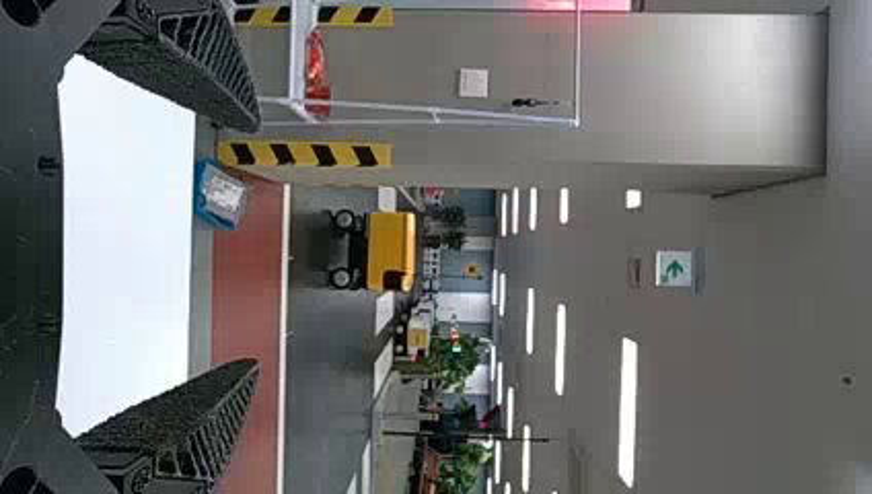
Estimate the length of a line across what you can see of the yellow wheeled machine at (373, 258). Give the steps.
Real span ~ 69.7 cm
Opposite edges: (372, 289), (375, 212)
Span in the image = sqrt((375 - 372)**2 + (289 - 212)**2) = 77 px
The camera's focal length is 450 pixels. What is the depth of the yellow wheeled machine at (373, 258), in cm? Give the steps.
Distance from the camera = focal length * real span / span in the image = 450 * 69.7 / 77 = 407.3 cm
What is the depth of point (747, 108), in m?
1.94
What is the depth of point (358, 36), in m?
2.03
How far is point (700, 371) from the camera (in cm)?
288.6
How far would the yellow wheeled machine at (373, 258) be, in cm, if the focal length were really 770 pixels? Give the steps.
Distance from the camera = focal length * real span / span in the image = 770 * 69.7 / 77 = 697.0 cm
